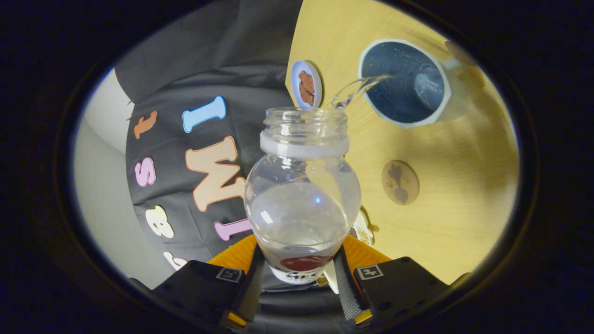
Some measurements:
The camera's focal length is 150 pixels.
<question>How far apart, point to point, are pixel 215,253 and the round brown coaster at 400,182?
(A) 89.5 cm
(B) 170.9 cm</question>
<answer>(A)</answer>
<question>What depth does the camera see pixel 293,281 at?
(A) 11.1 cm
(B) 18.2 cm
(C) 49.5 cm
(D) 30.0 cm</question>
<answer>(A)</answer>
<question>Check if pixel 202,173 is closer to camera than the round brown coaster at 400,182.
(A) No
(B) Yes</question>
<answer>(A)</answer>
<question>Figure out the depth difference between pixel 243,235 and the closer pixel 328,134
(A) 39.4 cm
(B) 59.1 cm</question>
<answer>(B)</answer>
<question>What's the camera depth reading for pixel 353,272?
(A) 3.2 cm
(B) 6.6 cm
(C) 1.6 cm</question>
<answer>(B)</answer>
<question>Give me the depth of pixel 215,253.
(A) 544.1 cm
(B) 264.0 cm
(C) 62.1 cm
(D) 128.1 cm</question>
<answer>(C)</answer>
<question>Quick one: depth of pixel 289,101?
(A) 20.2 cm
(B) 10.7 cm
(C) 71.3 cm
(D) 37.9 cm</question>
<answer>(C)</answer>
